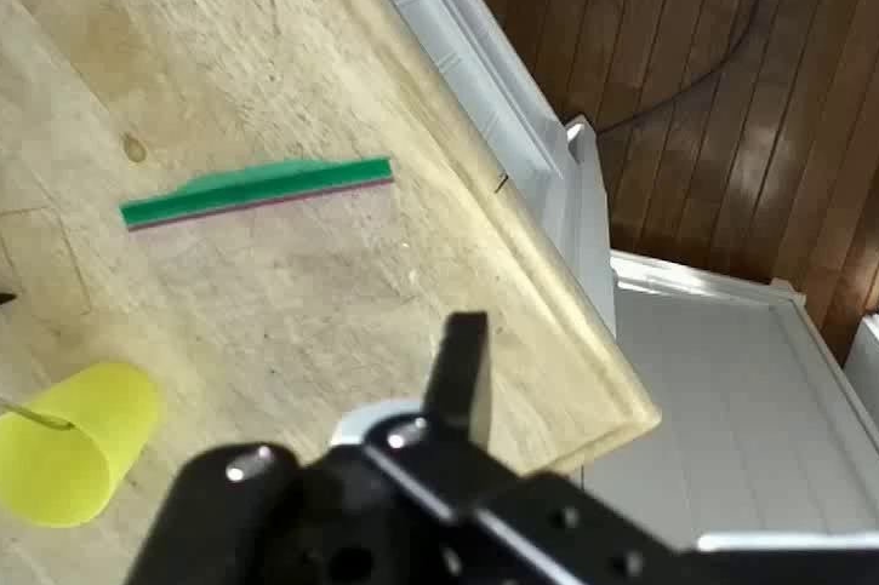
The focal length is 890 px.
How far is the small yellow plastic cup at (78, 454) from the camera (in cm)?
51.2
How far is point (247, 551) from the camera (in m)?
0.094
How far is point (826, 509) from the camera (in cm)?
86.5
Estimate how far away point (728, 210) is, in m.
1.496
